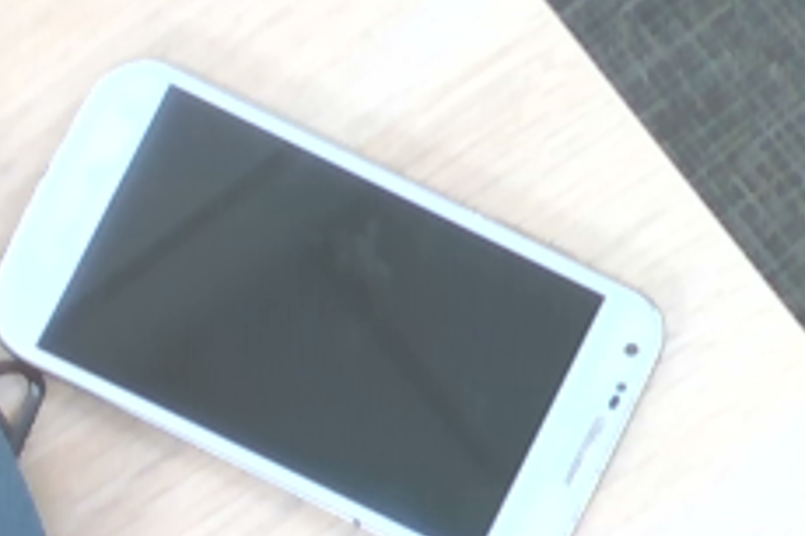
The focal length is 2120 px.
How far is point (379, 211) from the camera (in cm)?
43.3
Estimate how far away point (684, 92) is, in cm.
119.7
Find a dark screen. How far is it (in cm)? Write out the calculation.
Pixel: (337, 320)
Edge pixels: (105, 216), (536, 428)
Apparent size = sqrt((536 - 105)**2 + (428 - 216)**2) = 480 px
Real size ~ 9.8 cm
Depth = focal length * real size / apparent size = 2120 * 9.8 / 480 = 43.3 cm
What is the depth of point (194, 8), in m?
0.442
